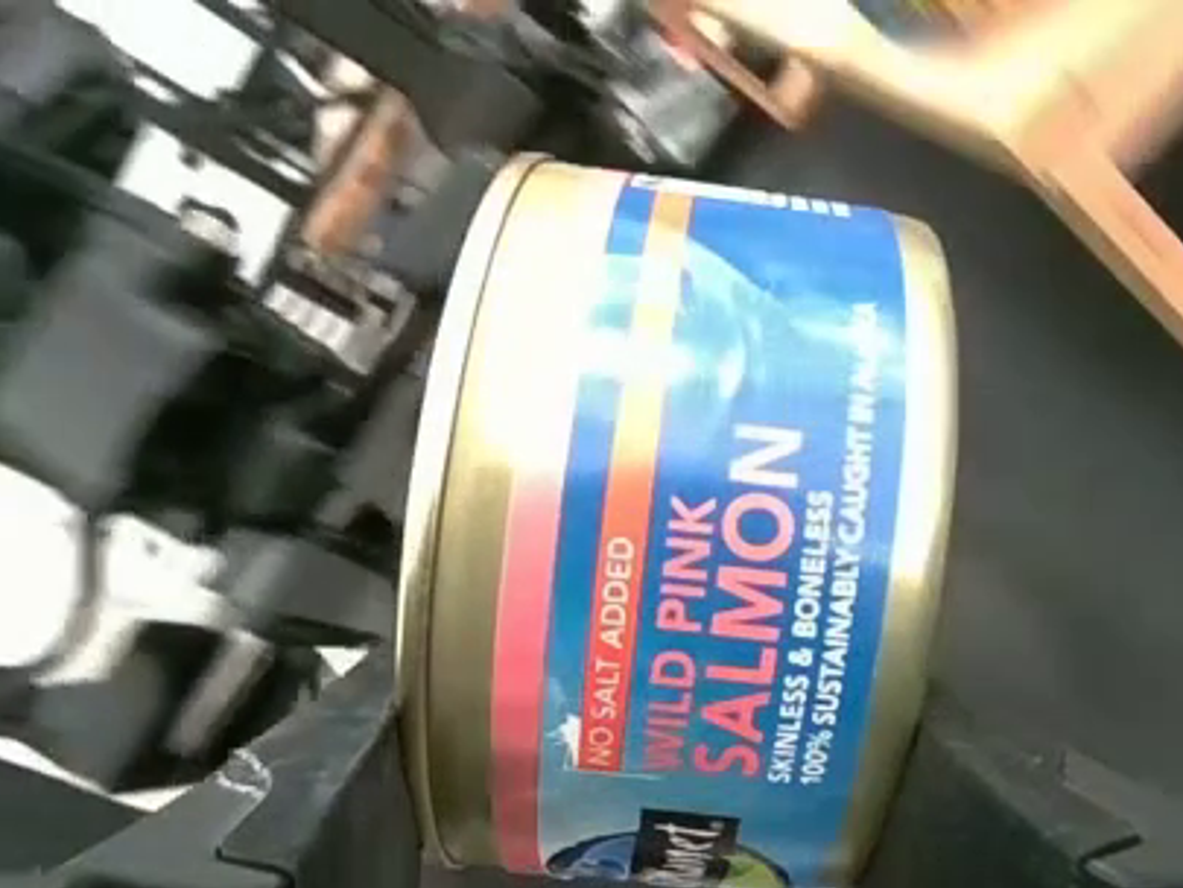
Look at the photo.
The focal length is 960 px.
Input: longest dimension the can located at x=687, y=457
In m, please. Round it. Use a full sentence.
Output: The object referred to as the can located at x=687, y=457 is roughly 0.07 m long.
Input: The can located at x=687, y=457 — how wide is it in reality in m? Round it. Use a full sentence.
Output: Measured across, the can located at x=687, y=457 comes to 0.04 m.
